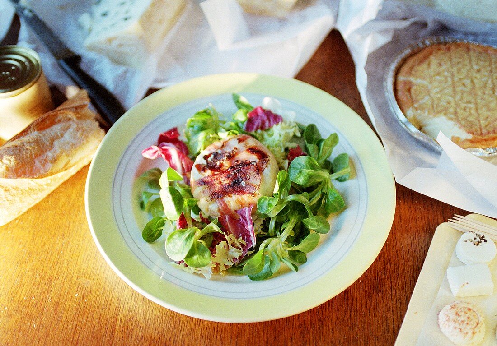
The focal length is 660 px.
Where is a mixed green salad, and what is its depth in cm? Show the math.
Position in the image: (250, 223)
Opposite edges: (144, 226), (349, 167)
Span in pixels = √((349 - 144)² + (226 - 167)²) = 213 px
True span ≈ 18.2 cm
Distance = focal length · true span / span in pixels = 660 · 18.2 / 213 = 56.4 cm
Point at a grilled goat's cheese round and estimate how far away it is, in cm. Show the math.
Position in the image: (233, 175)
Opposite edges: (194, 197), (271, 153)
Span in pixels = √((271 - 194)² + (197 - 153)²) = 89 px
True span ≈ 7.7 cm
Distance = focal length · true span / span in pixels = 660 · 7.7 / 89 = 57.1 cm
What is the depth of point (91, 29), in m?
0.753
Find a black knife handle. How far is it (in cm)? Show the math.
Position in the image: (93, 90)
Opposite edges: (64, 58), (119, 117)
Span in pixels = √((119 - 64)² + (117 - 58)²) = 81 px
True span ≈ 8.5 cm
Distance = focal length · true span / span in pixels = 660 · 8.5 / 81 = 69.3 cm
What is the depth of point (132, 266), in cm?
53.8
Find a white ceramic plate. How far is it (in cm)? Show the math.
Position in the image: (234, 289)
Opposite edges: (85, 197), (393, 210)
Span in pixels = √((393 - 85)² + (210 - 197)²) = 308 px
True span ≈ 26.6 cm
Distance = focal length · true span / span in pixels = 660 · 26.6 / 308 = 57.0 cm
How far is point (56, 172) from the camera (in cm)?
62.5
